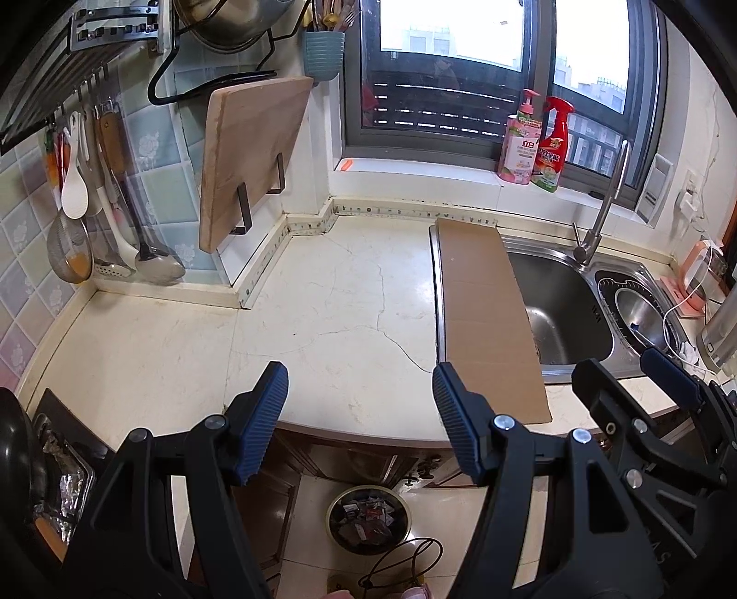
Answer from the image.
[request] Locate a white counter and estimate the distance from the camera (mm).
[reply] (x=323, y=313), 472 mm
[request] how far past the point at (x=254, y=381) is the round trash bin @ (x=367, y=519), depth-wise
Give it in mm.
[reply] 317 mm
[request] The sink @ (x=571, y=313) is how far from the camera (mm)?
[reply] 631 mm
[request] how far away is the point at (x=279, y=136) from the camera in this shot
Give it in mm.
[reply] 419 mm
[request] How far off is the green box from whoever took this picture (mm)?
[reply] I don't see a green box.
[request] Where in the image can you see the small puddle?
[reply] I can't find the small puddle in this picture.
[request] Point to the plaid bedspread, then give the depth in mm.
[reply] No plaid bedspread in view, so I can't say.
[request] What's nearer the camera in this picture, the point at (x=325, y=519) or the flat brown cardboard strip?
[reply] The flat brown cardboard strip
